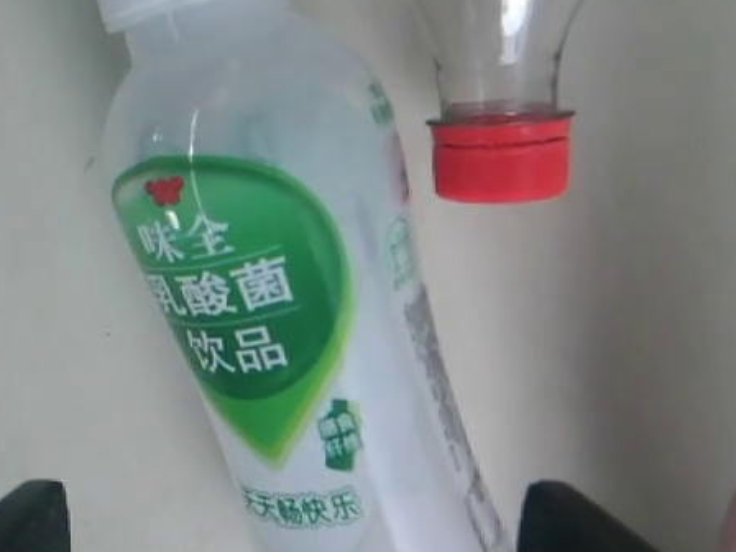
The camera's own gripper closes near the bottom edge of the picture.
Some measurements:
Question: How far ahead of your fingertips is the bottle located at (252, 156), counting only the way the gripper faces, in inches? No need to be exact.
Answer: around 2 inches

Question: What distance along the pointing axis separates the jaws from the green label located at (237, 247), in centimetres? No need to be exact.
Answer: around 5 centimetres

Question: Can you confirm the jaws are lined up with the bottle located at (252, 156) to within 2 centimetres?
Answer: no

